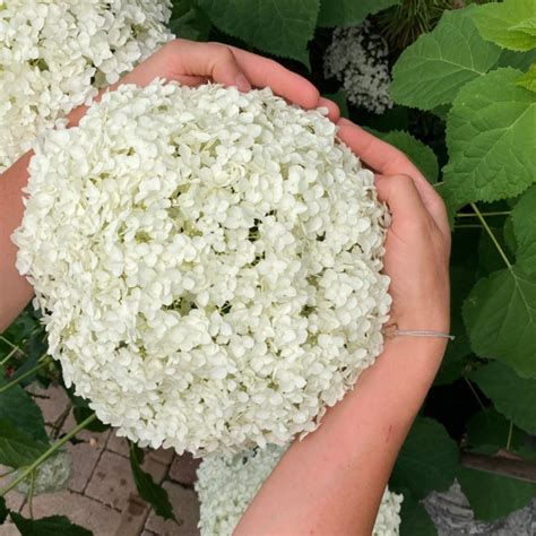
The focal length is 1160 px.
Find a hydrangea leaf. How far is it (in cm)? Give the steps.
Pixel: (442, 62)
Endpoints: (395, 101), (477, 32)
Apparent size = sqrt((477 - 395)^2 + (101 - 32)^2) = 107 px
Physical size: about 8.8 cm
Depth = focal length * physical size / apparent size = 1160 * 8.8 / 107 = 95.4 cm
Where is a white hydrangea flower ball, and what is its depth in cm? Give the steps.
Pixel: (204, 264)
Endpoints: (81, 121), (326, 406)
Apparent size = sqrt((326 - 81)^2 + (406 - 121)^2) = 376 px
Physical size: about 22.9 cm
Depth = focal length * physical size / apparent size = 1160 * 22.9 / 376 = 70.6 cm
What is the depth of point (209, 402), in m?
0.721
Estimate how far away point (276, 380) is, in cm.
71.1
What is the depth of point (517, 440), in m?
1.220
